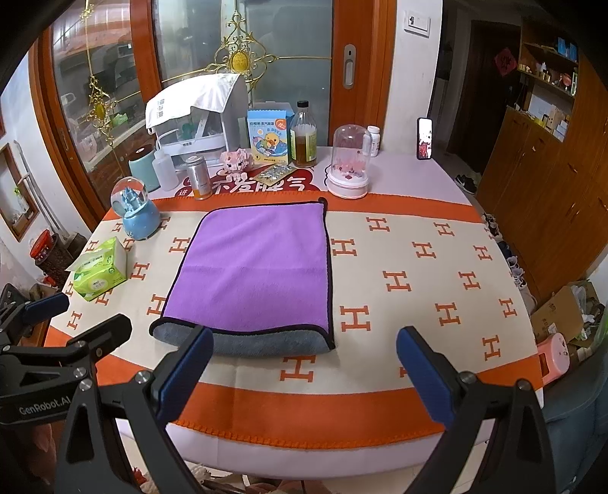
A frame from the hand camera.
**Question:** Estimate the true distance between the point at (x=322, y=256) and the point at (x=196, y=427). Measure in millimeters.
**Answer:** 356 mm.

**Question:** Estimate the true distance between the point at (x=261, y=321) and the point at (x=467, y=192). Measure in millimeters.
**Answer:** 2491 mm.

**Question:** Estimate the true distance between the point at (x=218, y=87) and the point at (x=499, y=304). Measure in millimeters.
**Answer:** 856 mm.

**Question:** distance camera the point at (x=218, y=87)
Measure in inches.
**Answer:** 18.4 in.

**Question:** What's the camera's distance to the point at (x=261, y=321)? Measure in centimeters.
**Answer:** 34.7 cm.

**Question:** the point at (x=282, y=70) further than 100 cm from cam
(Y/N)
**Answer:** N.

